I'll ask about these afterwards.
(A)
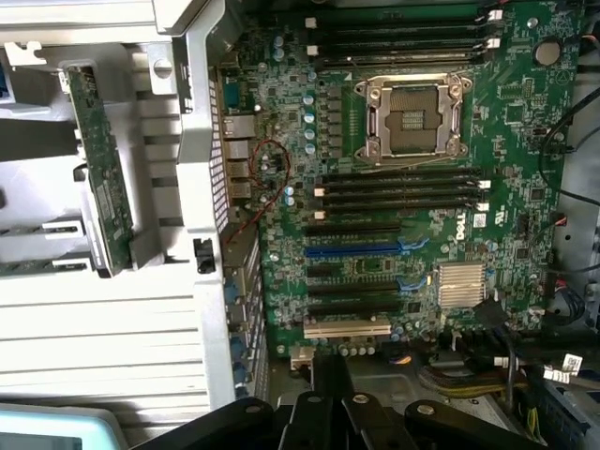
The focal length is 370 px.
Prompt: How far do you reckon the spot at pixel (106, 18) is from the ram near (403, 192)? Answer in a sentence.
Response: A straight line from the spot at pixel (106, 18) to the ram near (403, 192) would be 0.304 m long.

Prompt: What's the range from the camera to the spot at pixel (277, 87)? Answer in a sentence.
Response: The spot at pixel (277, 87) lies at roughly 0.316 m from the camera.

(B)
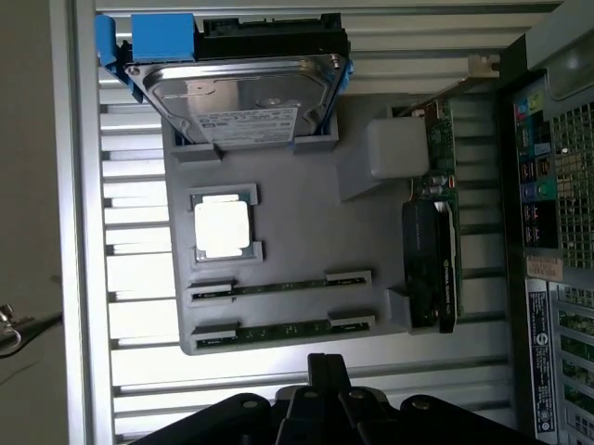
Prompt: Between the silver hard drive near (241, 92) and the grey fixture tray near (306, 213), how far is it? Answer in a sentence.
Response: The actual distance between the grey fixture tray near (306, 213) and the silver hard drive near (241, 92) is close to 0.140 m.

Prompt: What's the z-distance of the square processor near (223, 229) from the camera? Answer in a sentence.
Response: Along the camera's viewing axis, the square processor near (223, 229) is 0.293 m out.

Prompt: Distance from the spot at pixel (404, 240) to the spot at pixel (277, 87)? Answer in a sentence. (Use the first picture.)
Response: As the crow flies, the spot at pixel (277, 87) to the spot at pixel (404, 240) is 0.182 m.

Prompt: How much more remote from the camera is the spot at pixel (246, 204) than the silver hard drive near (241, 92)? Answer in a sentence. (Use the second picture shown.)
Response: Measured from the camera, the spot at pixel (246, 204) sits behind the silver hard drive near (241, 92) by 0.108 m.

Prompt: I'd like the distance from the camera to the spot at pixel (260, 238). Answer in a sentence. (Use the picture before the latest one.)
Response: The distance from the camera to the spot at pixel (260, 238) is 0.351 m.

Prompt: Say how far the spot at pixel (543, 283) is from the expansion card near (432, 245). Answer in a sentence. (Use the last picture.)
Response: distance from the spot at pixel (543, 283) to the expansion card near (432, 245) is roughly 0.140 m

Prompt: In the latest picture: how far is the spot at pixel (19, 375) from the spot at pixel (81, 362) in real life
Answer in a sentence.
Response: The real-world distance between the spot at pixel (81, 362) and the spot at pixel (19, 375) is approximately 1.133 m.

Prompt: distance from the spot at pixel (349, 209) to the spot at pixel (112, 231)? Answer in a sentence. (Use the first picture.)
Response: Measured point to point, the spot at pixel (349, 209) and the spot at pixel (112, 231) are 0.204 m apart.

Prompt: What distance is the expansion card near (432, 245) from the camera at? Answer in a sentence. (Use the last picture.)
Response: The distance between the lens and the expansion card near (432, 245) is 0.248 m.

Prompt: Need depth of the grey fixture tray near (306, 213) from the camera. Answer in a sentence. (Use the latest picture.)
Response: The grey fixture tray near (306, 213) appears at a camera distance of 0.309 m.

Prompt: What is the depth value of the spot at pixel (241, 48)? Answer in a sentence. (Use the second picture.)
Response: From the lens, the spot at pixel (241, 48) is about 0.161 m away.

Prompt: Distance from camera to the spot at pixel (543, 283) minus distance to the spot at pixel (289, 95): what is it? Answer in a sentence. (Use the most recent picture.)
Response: The spot at pixel (543, 283) is more remote from the camera than the spot at pixel (289, 95) by 0.114 m.

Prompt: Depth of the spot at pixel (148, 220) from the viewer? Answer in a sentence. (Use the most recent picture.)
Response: The spot at pixel (148, 220) is at a depth of 0.308 m.

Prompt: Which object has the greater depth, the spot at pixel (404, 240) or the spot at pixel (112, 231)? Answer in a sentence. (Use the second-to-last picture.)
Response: Of the spot at pixel (404, 240) and the spot at pixel (112, 231), the camera is farther from the spot at pixel (404, 240).

